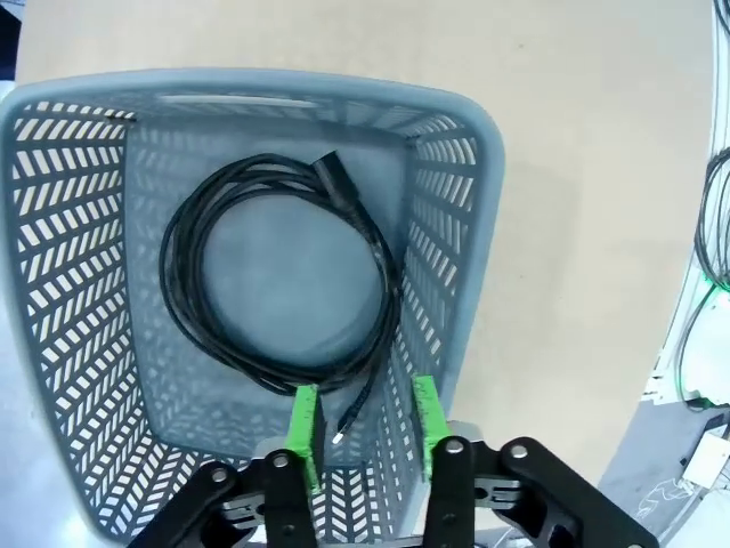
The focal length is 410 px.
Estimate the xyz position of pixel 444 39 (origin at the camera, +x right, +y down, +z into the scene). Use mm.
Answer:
(53, -158, 236)

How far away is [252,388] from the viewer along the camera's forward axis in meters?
0.314

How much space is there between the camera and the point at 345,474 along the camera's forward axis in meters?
0.337

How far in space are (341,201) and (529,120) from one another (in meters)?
0.143

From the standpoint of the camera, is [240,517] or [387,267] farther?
[387,267]

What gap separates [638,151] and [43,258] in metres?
0.411

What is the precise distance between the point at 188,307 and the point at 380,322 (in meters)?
0.140

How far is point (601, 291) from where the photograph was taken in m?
0.306

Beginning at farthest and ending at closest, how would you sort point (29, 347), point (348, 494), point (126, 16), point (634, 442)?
point (634, 442) > point (348, 494) > point (126, 16) > point (29, 347)

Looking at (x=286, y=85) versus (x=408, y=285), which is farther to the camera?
(x=408, y=285)

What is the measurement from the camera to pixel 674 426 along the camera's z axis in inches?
64.81

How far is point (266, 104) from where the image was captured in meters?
0.189

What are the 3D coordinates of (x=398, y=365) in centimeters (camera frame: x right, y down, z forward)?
(2.3, 5.8, 27.3)

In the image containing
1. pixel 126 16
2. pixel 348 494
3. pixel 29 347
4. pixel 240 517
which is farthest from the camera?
pixel 348 494

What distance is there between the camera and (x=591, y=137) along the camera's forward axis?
0.262 meters

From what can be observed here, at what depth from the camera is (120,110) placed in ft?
0.662

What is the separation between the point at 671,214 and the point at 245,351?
374 mm

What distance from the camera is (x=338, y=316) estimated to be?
0.978 feet

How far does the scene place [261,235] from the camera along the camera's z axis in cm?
27.5

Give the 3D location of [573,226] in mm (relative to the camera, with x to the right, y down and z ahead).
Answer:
(159, -40, 285)

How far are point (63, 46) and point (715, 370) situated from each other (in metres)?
0.893

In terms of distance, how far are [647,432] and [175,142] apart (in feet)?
7.373

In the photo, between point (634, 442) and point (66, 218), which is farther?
point (634, 442)
